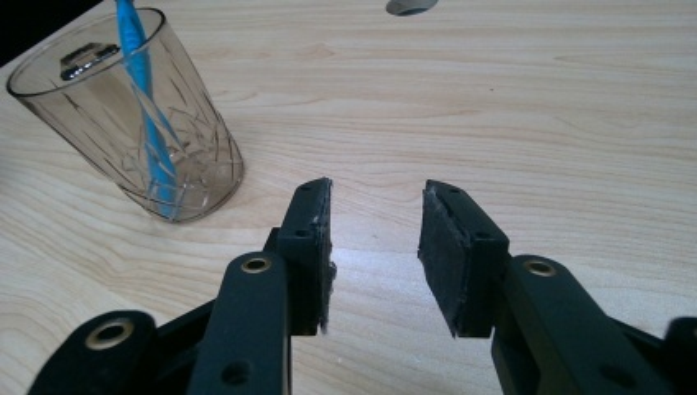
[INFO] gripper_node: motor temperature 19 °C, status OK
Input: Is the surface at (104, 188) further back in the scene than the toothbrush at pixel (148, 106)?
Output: Yes
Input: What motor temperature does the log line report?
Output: 19 °C
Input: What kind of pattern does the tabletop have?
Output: A pale wood grain
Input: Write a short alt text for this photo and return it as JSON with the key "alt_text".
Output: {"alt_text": "Black gripper jaws open above a wooden surface, with a clear cup holding a blue stick-like item at the upper left"}
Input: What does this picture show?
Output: A black two-fingered gripper is held open over a light surface, with a see-through cup containing a long blue object off to the left.
